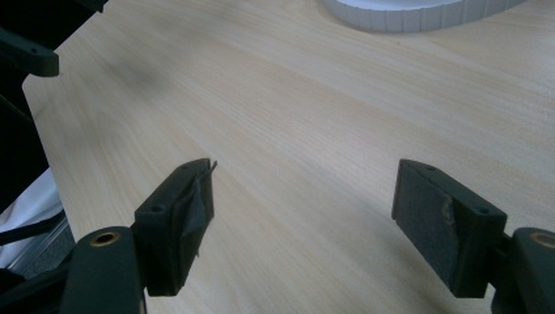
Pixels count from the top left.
**Question:** is pixel (x=296, y=262) closer than 9 cm to the camera
**Answer:** No.

**Question:** Checking: how far is pixel (x=520, y=177) from pixel (x=50, y=60)? Tell me briefly.
**Answer:** ~27.0 cm

**Question:** Which object has the greater depth, pixel (x=520, y=177) or pixel (x=316, y=25)? Tell me briefly.
**Answer:** Pixel (x=316, y=25) sits farther back.

**Question:** How far away does pixel (x=53, y=200) sit from the point where this was shot? Tell me briefly.
**Answer:** Approximately 108.8 cm.

**Question:** Estimate the camera's range to pixel (x=331, y=26). Tell me briefly.
**Answer:** Roughly 20.5 cm from the viewpoint.

**Question:** Give me the direct distance from pixel (x=53, y=200) to pixel (x=331, y=26). Tell me briefly.
**Answer:** About 129.1 cm, straight-line.

**Question:** Ranking pixel (x=241, y=257) and pixel (x=50, y=60) by distance from the camera, which comes out farther? Tell me briefly.
**Answer:** It would be pixel (x=50, y=60).

